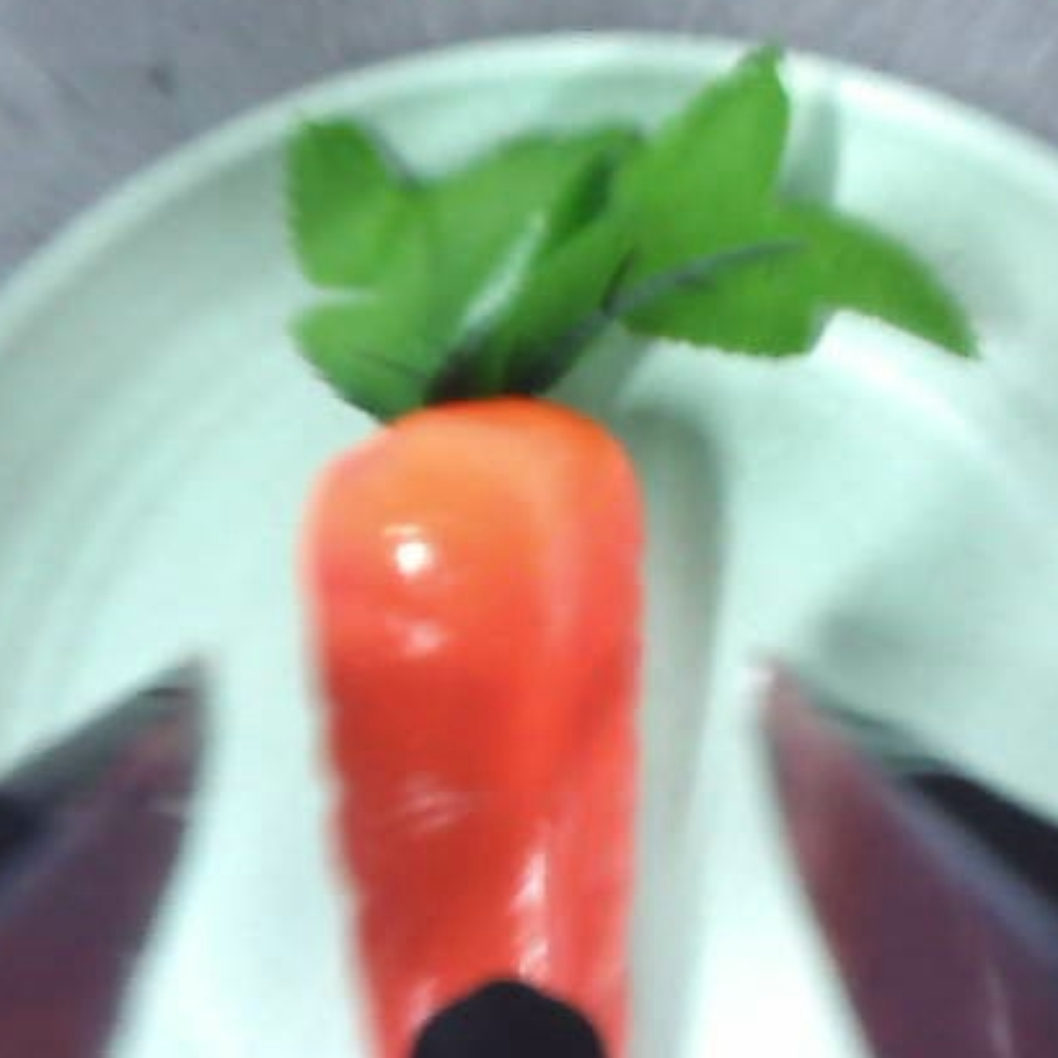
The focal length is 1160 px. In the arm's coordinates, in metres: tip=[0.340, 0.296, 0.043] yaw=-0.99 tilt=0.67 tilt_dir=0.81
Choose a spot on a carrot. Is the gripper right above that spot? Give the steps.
Carrot: pixel (482, 697)
Going straight down, the gripper lands at: (487, 682)
Offset right in the image ≈ 0.001 m
Offset up in the image ≈ -0.002 m
Image right, in the arm's axes = (cos(yaw), sin(yaw)) = (cos(-0.99), sin(-0.99)) = (0.549, -0.836)
Image up, in the arm's axes = (-sin(yaw), cos(yaw)) = (0.836, 0.549)
Move = offset right × image right + offset up × image up = 0.001 × (0.549, -0.836) + (-0.002) × (0.836, 0.549) = (-0.001, -0.002) m
Goal = tip + move = (0.340, 0.296) + (-0.001, -0.002) = (0.339, 0.294) m
Distance to move = √((-0.001)² + (-0.002)²) = 0.002 m
Lined up (within 0.02 m)? 0.002 < 0.02, so yes
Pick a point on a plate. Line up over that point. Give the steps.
Plate: pixel (32, 513)
Going straight down, the gripper lands at: (487, 682)
Offset right in the image ≈ -0.075 m
Offset up in the image ≈ 0.029 m
Image right, in the arm's axes = (cos(yaw), sin(yaw)) = (cos(-0.99), sin(-0.99)) = (0.549, -0.836)
Image up, in the arm's axes = (-sin(yaw), cos(yaw)) = (0.836, 0.549)
Move = offset right × image right + offset up × image up = -0.075 × (0.549, -0.836) + 0.029 × (0.836, 0.549) = (-0.017, 0.079) m
Goal = tip + move = (0.340, 0.296) + (-0.017, 0.079) = (0.323, 0.375) m
Distance to move = √((-0.017)² + 0.079²) = 0.081 m
Lined up to begin with (within 0.02 m)? 0.081 ≥ 0.02, so no
